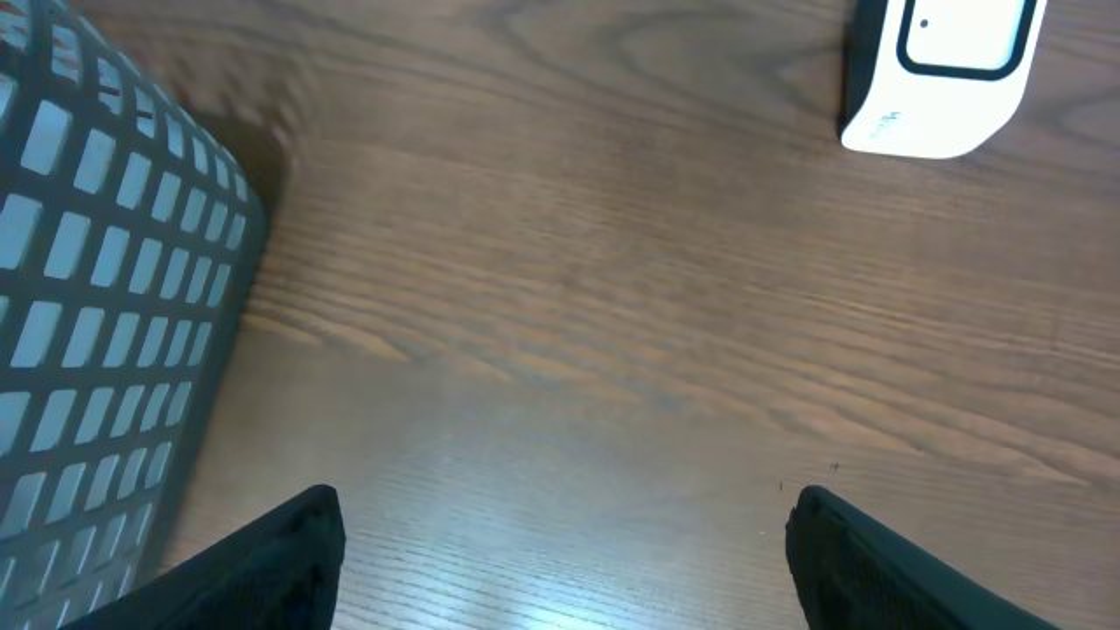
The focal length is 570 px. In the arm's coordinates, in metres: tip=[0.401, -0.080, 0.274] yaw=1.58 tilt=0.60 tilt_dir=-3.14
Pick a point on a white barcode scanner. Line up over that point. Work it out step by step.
White barcode scanner: at (938, 51)
Spot straight below the gripper: (559, 425)
Error right in the picture ≈ 0.219 m
Error up in the picture ≈ 0.222 m
Picture right, in the arm's axes = (cos(yaw), sin(yaw)) = (cos(1.58), sin(1.58)) = (-0.009, 1.000)
Picture up, in the arm's axes = (-sin(yaw), cos(yaw)) = (-1.000, -0.009)
Move = error right × picture right + error up × picture up = 0.219 × (-0.009, 1.000) + 0.222 × (-1.000, -0.009) = (-0.224, 0.217) m
New position = tip + move = (0.401, -0.080) + (-0.224, 0.217) = (0.177, 0.137) m
Distance to move = √((-0.224)² + 0.217²) = 0.312 m
Lined up before moving (within 0.02 m)? 0.312 ≥ 0.02, so no
